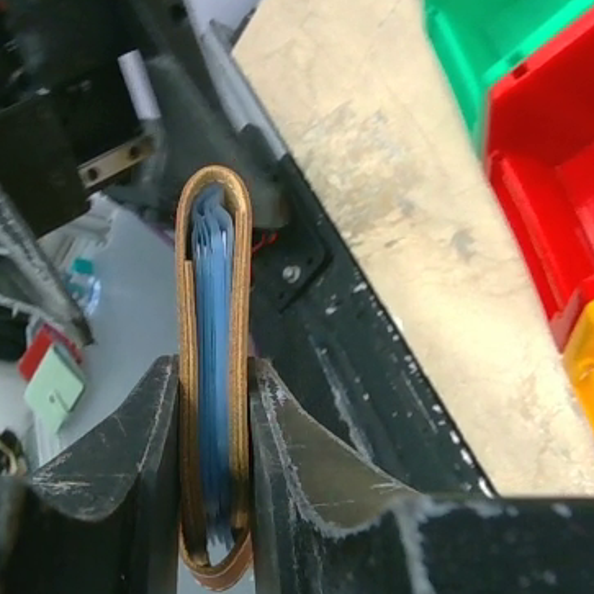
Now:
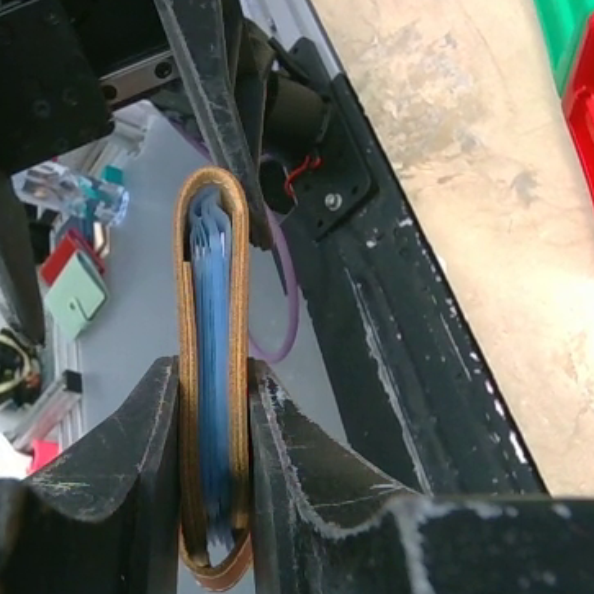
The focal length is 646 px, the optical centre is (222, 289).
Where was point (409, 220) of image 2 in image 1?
[363, 284]
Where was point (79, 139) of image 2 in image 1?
moved
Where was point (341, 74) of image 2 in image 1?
[286, 155]
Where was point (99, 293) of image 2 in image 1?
[77, 384]
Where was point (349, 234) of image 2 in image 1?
[309, 304]
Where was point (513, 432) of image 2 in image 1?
[482, 479]
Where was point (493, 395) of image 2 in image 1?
[459, 444]
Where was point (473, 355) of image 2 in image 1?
[436, 408]
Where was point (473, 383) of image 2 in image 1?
[440, 435]
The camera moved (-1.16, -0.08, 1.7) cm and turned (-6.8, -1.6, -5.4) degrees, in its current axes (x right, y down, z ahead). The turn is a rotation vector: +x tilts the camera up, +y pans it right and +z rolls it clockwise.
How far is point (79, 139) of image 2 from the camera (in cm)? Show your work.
In image 1: it moved, so can't triangulate
Estimated depth ≈ 21.0 cm
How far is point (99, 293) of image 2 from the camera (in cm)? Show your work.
In image 1: (77, 384)
Lens distortion: small
Corrected for the turn = (77, 384) rotated by (6.8, 1.6, 5.4) degrees = (92, 293)
Parallax in x = 92 - 99 = -7 px, too small to triangulate
Estimated depth ≈ 80.5 cm
